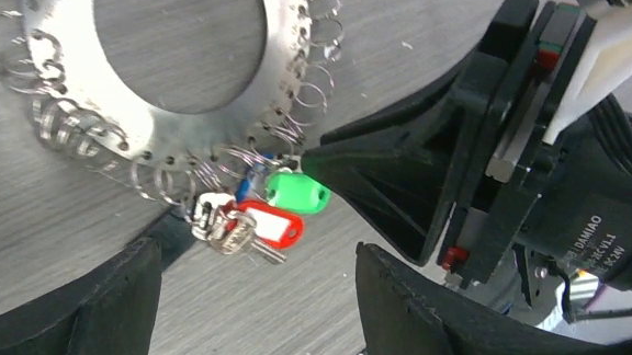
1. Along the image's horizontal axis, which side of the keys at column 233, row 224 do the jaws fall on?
Right.
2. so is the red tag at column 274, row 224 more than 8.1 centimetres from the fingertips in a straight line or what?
Yes.
